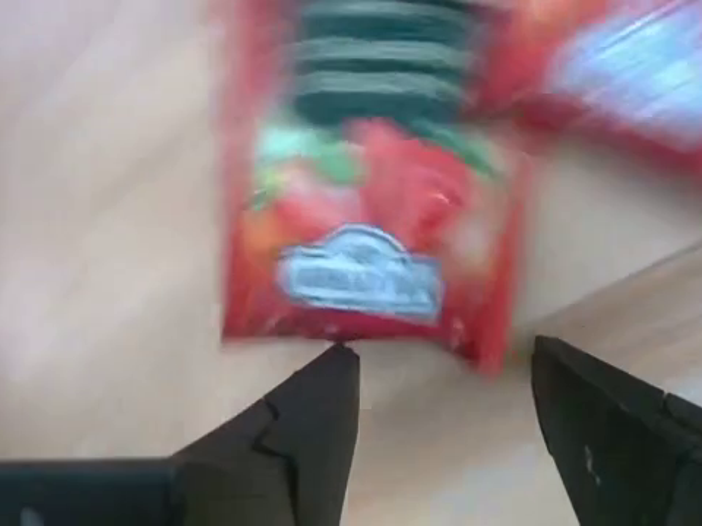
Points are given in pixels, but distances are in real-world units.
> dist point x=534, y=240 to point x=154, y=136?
I'd say 8.9 centimeters.
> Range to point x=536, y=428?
Depth: 10.7 centimeters.
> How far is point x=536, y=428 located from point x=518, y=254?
The distance is about 4.2 centimeters.
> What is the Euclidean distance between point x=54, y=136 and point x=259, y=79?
About 5.2 centimeters, straight-line.
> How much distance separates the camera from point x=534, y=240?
Depth: 10.0 centimeters.
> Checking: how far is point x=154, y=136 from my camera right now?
Estimated at 11.3 centimeters.
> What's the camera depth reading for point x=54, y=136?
Around 11.8 centimeters.
